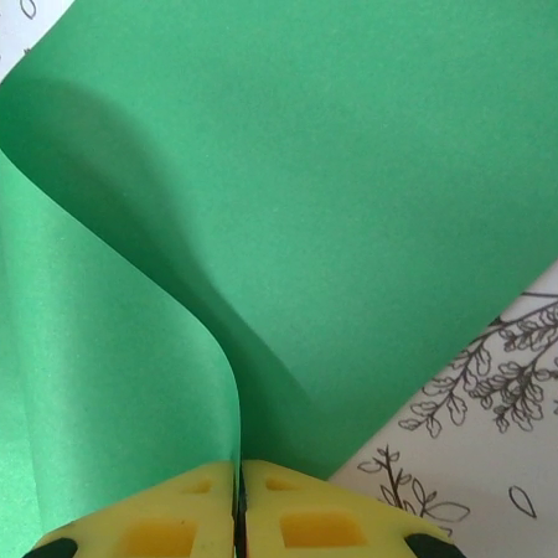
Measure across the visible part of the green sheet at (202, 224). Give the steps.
Physical size ≈ 9.7 cm
Edges: (35, 50), (388, 417)
Size in pixels = √((388 − 35)² + (417 − 50)²) = 509 px
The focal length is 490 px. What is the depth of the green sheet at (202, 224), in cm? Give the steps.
Distance = focal length × physical size ÷ size in pixels = 490 × 9.7 ÷ 509 = 9.3 cm
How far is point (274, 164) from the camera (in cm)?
8.4
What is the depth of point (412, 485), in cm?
8.3
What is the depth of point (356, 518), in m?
0.067
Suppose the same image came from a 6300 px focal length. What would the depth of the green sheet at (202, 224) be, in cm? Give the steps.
Distance = focal length × physical size ÷ size in pixels = 6300 × 9.7 ÷ 509 = 120.1 cm
